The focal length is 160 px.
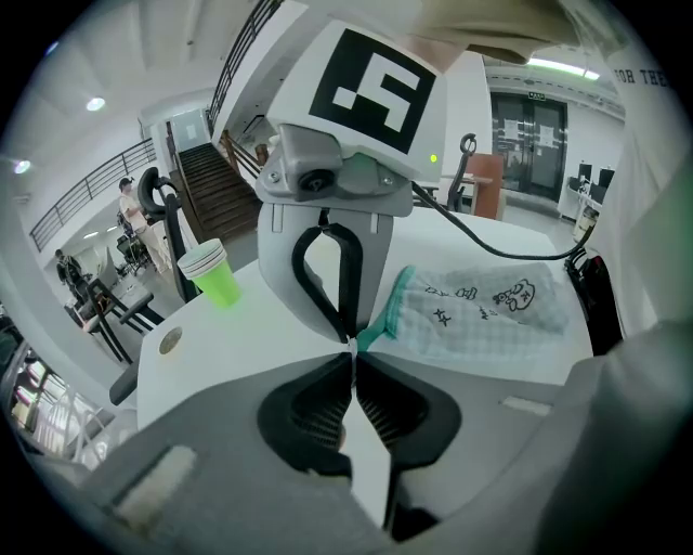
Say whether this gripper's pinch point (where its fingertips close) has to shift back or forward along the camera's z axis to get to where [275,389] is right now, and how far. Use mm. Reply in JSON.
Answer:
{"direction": "back", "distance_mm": 67}

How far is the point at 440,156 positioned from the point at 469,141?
5.518 feet

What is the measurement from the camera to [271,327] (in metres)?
0.196

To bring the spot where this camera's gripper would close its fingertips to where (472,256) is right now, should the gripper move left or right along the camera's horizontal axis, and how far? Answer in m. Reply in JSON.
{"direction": "right", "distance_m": 0.211}

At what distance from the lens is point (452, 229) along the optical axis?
0.348 m

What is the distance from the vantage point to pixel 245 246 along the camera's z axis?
1970 mm

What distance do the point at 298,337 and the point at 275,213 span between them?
0.464 ft

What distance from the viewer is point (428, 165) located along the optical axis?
96mm

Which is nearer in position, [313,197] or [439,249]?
[313,197]

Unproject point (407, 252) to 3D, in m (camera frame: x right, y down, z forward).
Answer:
(0.107, -0.037, 0.292)

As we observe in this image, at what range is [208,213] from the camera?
2.362 m

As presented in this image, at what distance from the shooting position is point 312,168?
0.083 m

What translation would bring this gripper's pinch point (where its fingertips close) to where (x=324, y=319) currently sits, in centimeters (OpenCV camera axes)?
(-2.9, -1.6, 1.7)

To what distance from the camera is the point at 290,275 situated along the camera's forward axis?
114mm

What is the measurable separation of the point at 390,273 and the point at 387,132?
19.4 centimetres

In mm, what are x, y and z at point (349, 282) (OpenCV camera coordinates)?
(-1, 8, 128)

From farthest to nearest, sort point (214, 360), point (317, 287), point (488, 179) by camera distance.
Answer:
point (488, 179) → point (214, 360) → point (317, 287)

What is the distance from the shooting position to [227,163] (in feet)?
10.172

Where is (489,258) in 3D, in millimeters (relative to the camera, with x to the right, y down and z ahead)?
(248, -24, 237)

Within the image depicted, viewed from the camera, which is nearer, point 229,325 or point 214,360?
point 214,360

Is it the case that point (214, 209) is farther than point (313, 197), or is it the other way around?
point (214, 209)

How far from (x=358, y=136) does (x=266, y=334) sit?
0.223 meters

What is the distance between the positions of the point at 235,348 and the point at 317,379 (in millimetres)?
190

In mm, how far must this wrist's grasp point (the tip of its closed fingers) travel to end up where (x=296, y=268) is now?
74

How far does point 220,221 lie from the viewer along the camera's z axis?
237.4cm

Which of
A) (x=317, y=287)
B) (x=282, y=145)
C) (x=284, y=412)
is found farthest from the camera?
(x=317, y=287)

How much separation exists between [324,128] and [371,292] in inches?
4.60
